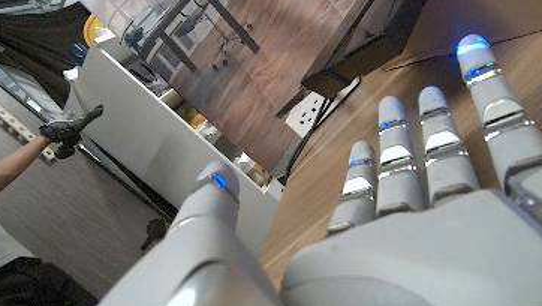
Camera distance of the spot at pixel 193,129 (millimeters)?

1608 mm

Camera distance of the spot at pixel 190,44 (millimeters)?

685 mm

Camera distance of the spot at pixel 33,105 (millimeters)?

1706 mm

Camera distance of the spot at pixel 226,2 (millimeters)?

637 mm

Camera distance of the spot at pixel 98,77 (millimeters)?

1627 mm

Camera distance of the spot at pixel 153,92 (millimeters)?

1639 mm

